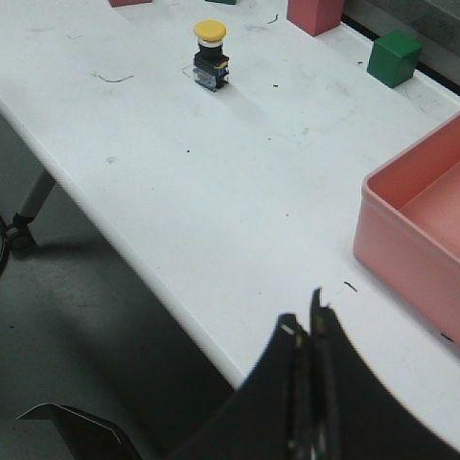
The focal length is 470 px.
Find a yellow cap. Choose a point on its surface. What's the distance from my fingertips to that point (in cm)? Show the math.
Where the fingertips would meet: pixel (311, 348), depth ~ 11.7 cm
Yellow cap: pixel (211, 31), depth ~ 54.8 cm
Ahead = object depth - fingertip depth = 54.8 - 11.7 = 43.1 cm
Right of the fingertips ~ -10.4 cm
Down from the fingertips ~ -24.8 cm
Total distance = sqrt(ahead**2 + right**2 + down**2) = sqrt(43.1**2 + (-10.4)**2 + (-24.8)**2) = 50.8 cm
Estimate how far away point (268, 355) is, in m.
0.090
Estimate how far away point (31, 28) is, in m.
0.630
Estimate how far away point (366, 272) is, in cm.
46.0
